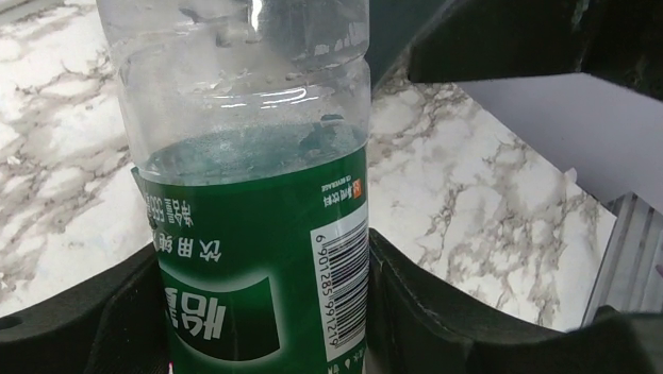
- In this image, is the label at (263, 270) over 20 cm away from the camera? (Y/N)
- N
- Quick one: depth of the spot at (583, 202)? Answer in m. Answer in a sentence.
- From the lens, the spot at (583, 202) is about 0.680 m away.
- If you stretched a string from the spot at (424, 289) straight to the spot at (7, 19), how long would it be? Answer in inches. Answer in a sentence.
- As the crow flies, the spot at (424, 289) to the spot at (7, 19) is 22.2 in.
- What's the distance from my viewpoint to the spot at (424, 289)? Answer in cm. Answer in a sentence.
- The camera is separated from the spot at (424, 289) by 9.5 cm.
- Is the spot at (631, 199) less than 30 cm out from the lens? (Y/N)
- N
